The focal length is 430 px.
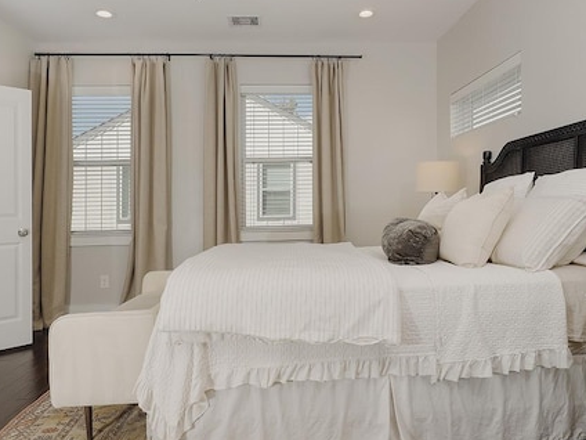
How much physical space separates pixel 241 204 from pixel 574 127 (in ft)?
9.92

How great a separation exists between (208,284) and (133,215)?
289 centimetres

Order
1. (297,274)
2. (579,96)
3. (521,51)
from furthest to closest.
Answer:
(521,51) → (579,96) → (297,274)

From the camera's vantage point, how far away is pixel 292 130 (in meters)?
4.47

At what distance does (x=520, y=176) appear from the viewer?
2.56m

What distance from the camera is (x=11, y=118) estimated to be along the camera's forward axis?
364cm

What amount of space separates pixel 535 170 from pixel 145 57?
12.1 ft

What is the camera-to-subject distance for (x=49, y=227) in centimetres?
425

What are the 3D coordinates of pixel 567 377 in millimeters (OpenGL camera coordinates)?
(1201, -685, -1820)

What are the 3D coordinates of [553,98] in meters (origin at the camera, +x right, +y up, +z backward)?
(1.62, 0.75, -2.54)

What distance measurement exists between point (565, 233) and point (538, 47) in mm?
1512

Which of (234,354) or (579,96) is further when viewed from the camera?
(579,96)

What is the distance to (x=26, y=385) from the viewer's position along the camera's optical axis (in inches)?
112

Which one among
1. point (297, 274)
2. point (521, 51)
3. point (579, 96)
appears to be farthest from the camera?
point (521, 51)

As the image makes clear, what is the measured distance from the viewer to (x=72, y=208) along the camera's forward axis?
4408mm

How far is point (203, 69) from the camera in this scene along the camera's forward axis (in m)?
4.39

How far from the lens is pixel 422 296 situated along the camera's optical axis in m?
1.73

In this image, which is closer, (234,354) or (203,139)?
(234,354)

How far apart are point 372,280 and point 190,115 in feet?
10.8

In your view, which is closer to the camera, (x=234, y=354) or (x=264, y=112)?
(x=234, y=354)

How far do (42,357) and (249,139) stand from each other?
2.63 metres

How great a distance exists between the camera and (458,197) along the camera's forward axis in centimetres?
279

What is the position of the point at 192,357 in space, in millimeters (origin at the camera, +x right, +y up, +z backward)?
(-392, -542, -1723)
